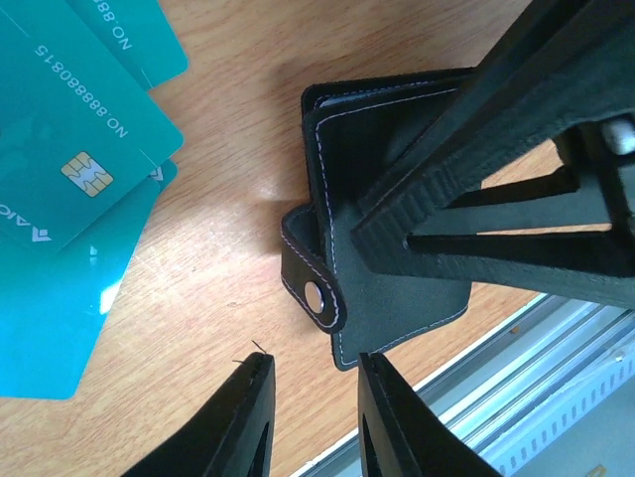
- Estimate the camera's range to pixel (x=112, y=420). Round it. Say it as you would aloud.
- fifteen centimetres
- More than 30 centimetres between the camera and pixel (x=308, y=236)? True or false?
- false
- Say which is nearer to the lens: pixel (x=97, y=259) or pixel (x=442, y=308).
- pixel (x=97, y=259)
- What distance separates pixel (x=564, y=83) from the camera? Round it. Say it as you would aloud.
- six centimetres
